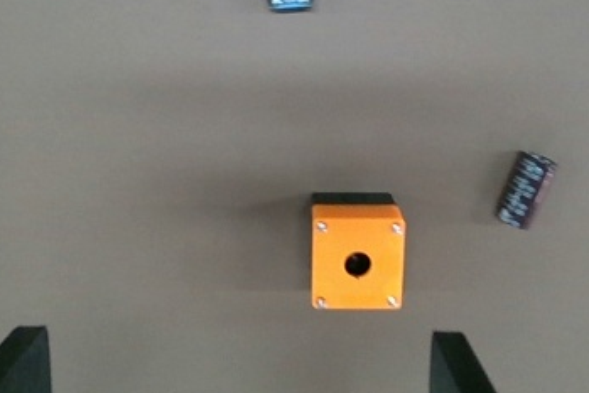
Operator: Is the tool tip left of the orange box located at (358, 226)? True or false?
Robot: True
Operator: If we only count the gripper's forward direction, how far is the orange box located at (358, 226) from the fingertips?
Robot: About 344 millimetres
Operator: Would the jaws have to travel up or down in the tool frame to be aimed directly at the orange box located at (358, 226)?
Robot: Down
